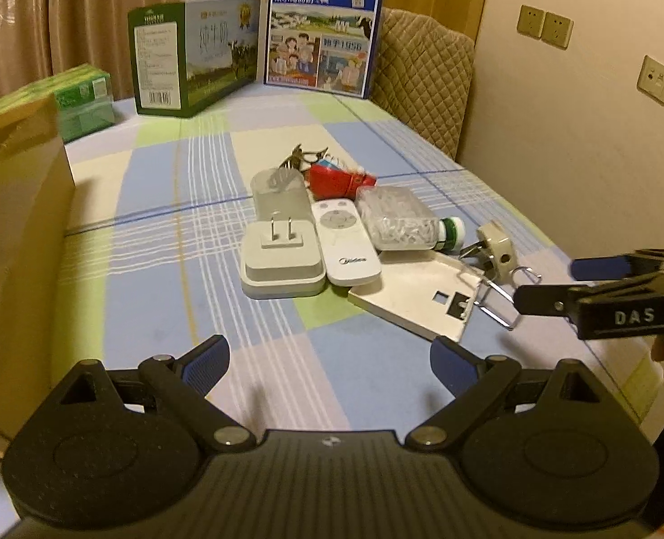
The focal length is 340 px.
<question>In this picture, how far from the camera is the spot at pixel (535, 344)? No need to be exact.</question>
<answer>238 mm</answer>
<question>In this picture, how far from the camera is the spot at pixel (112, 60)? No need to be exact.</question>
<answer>1014 mm</answer>
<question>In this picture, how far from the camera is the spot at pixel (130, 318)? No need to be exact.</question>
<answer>216 mm</answer>
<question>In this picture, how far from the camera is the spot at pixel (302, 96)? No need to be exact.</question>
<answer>592 mm</answer>
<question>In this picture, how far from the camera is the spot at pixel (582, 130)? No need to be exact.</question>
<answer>609 mm</answer>
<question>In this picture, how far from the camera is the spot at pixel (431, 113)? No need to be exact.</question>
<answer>822 mm</answer>
